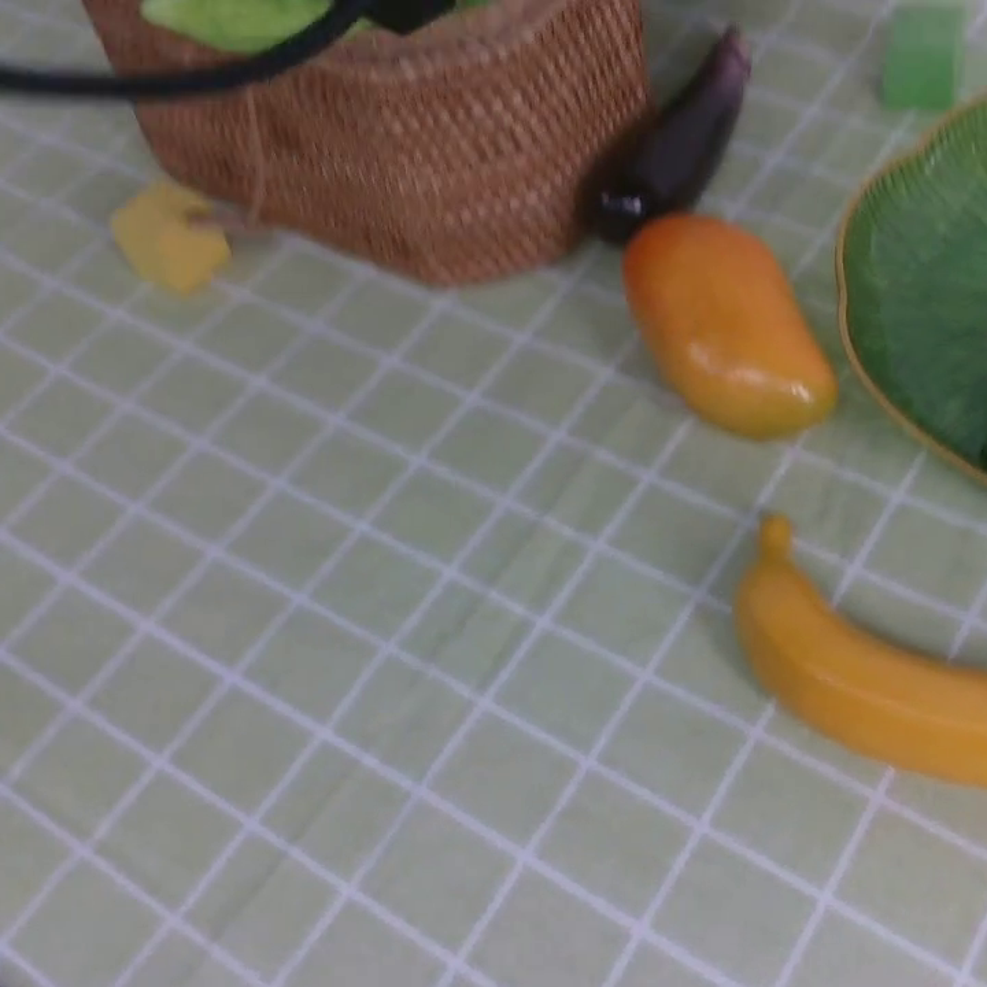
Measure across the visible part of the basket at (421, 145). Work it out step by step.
Actual size ≈ 22.0 cm
Opposite edges: (229, 202), (649, 103)
Size in pixels = sqrt((649 - 229)^2 + (202 - 103)^2) = 432 px
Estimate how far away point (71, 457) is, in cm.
56.8
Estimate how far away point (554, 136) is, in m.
0.551
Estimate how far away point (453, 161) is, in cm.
53.3
